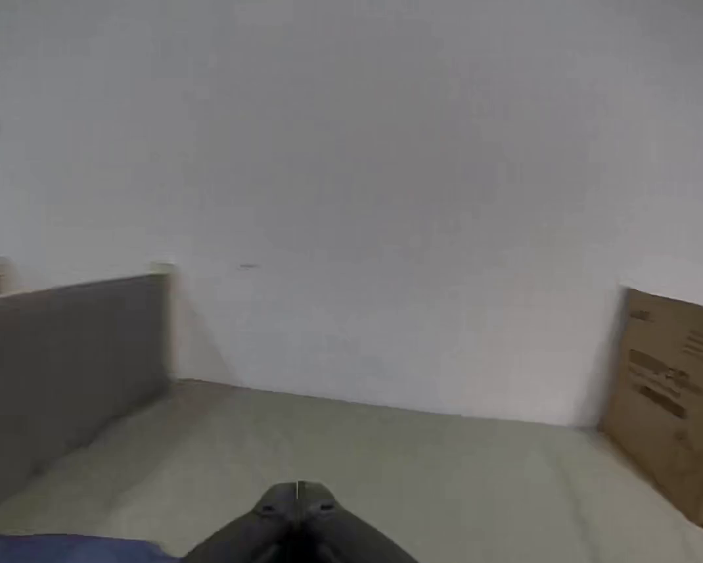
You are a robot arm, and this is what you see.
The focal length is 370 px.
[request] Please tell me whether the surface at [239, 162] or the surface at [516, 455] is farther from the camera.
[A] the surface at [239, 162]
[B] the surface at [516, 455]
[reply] A
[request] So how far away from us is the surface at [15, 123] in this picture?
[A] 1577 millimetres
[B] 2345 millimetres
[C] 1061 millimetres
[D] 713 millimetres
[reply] C
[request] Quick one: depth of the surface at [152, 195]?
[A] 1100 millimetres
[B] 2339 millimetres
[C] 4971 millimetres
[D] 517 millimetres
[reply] A
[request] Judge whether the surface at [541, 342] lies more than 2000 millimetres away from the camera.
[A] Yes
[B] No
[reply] B
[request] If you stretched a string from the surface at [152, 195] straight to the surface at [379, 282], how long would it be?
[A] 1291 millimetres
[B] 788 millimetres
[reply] B
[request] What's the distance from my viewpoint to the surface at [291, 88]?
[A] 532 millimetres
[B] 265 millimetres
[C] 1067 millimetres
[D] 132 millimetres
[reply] C
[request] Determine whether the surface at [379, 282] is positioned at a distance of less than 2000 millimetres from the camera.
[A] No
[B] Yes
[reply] B
